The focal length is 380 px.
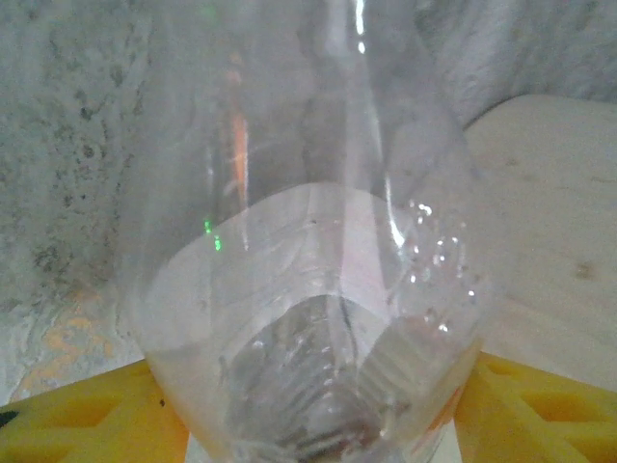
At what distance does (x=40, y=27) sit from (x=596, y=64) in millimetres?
297

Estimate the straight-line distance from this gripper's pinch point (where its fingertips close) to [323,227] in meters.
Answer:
0.04

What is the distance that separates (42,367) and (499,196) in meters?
0.17

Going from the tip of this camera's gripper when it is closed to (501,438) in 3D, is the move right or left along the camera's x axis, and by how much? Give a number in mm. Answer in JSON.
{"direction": "right", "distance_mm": 32}

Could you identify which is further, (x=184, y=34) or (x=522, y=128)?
(x=522, y=128)

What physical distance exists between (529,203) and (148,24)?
14.5cm

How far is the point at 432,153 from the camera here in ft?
0.51

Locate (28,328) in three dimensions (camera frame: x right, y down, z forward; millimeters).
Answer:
(-70, 24, 92)

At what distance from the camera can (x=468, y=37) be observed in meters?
0.15

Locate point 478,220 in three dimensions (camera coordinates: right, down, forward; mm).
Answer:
(67, -5, 152)

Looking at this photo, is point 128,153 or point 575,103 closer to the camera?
point 128,153

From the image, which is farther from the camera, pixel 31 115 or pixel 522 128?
pixel 522 128

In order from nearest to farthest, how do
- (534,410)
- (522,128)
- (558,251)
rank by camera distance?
1. (534,410)
2. (558,251)
3. (522,128)

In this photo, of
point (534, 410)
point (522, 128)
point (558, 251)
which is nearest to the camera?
point (534, 410)

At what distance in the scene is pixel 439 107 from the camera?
0.508ft

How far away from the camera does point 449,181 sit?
158mm

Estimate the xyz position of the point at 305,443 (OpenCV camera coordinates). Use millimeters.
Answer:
(-2, 39, 70)

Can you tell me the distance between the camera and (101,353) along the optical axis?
4.23 inches

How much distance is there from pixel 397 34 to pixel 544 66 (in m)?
0.12

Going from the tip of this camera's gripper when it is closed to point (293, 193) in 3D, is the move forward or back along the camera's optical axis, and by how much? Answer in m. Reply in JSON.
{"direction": "forward", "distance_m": 0.023}

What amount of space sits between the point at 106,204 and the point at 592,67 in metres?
0.29

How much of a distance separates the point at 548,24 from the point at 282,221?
0.17 metres

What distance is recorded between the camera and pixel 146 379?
7.6 cm

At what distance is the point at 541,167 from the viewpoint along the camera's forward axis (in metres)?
0.16

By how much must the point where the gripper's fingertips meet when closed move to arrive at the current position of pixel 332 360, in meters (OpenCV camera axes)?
(0.003, -0.009, -0.016)

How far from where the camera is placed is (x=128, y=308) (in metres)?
0.11

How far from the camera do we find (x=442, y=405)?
0.258 feet
